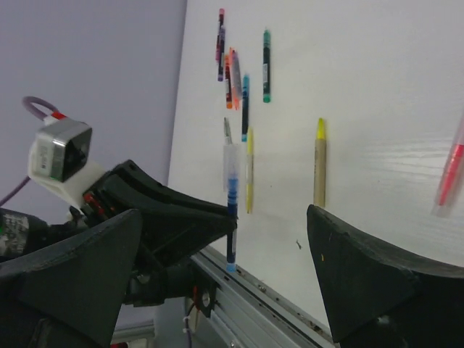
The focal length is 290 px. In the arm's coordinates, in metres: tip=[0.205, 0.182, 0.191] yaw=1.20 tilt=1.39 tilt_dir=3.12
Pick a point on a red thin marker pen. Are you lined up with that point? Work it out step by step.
Red thin marker pen: at (453, 167)
Spot straight below the gripper: (417, 228)
Error right in the picture ≈ 0.036 m
Error up in the picture ≈ 0.039 m
Picture right, in the arm's axes = (cos(yaw), sin(yaw)) = (cos(1.20), sin(1.20)) = (0.362, 0.932)
Picture up, in the arm's axes = (-sin(yaw), cos(yaw)) = (-0.932, 0.362)
Move = error right × picture right + error up × picture up = 0.036 × (0.362, 0.932) + 0.039 × (-0.932, 0.362) = (-0.023, 0.048) m
Target = tip + move = (0.205, 0.182) + (-0.023, 0.048) = (0.182, 0.230) m
Length of the move = √((-0.023)² + 0.048²) = 0.053 m
Lined up (within 0.02 m)? 0.053 ≥ 0.02, so no
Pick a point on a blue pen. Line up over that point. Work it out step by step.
Blue pen: at (233, 195)
Spot straight below the gripper: (417, 228)
Error right in the picture ≈ -0.088 m
Error up in the picture ≈ 0.034 m
Picture right, in the arm's axes = (cos(yaw), sin(yaw)) = (cos(1.20), sin(1.20)) = (0.362, 0.932)
Picture up, in the arm's axes = (-sin(yaw), cos(yaw)) = (-0.932, 0.362)
Move = error right × picture right + error up × picture up = -0.088 × (0.362, 0.932) + 0.034 × (-0.932, 0.362) = (-0.064, -0.070) m
Target = tip + move = (0.205, 0.182) + (-0.064, -0.070) = (0.141, 0.112) m
Length of the move = √((-0.064)² + (-0.070)²) = 0.095 m
Lined up to begin with (within 0.02 m)? 0.095 ≥ 0.02, so no
